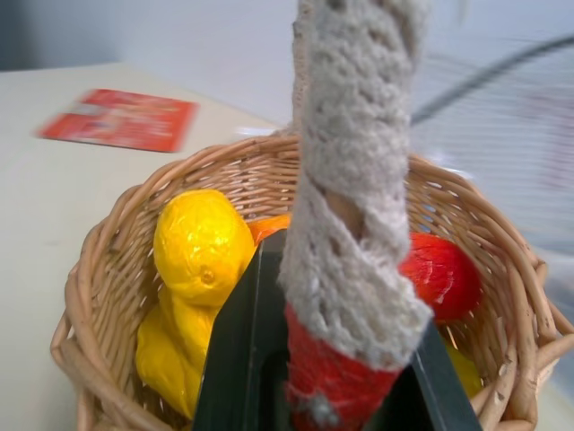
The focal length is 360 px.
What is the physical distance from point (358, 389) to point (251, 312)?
0.073ft

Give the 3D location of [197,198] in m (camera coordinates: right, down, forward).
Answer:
(-0.041, -0.008, 0.170)

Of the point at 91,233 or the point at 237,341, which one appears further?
the point at 91,233

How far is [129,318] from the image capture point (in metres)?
0.175

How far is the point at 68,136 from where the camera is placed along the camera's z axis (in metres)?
0.457

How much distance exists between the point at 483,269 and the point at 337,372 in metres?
0.151

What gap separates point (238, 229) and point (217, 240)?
0.54 inches

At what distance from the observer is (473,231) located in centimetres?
18.6

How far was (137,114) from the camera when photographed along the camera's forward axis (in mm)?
550

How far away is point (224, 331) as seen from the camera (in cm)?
6.5

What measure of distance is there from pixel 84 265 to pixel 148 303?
4.9 cm

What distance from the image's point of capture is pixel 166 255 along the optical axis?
0.505ft

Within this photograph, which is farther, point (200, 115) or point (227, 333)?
point (200, 115)

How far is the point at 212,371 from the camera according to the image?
6.1 cm

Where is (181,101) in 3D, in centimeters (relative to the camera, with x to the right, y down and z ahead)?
(-17.9, -20.1, 62.8)

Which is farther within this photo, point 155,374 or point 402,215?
point 155,374

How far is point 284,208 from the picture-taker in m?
0.253

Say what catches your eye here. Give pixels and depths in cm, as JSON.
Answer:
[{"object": "yellow lemon", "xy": [202, 247], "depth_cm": 15.6}, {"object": "red fruit", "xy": [444, 274], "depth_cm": 17.3}]
